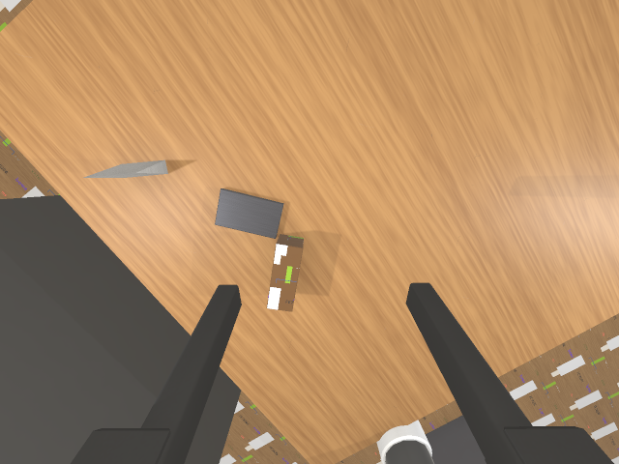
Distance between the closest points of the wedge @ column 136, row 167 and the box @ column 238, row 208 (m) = 0.075
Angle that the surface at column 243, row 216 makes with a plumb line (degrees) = 90
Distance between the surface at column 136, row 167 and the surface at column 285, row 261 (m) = 0.212
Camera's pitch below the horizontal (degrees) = 77
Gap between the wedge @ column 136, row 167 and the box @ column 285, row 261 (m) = 0.171
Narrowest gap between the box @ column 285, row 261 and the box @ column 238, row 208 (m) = 0.004
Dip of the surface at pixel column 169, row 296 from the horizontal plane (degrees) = 0
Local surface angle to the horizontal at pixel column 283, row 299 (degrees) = 0
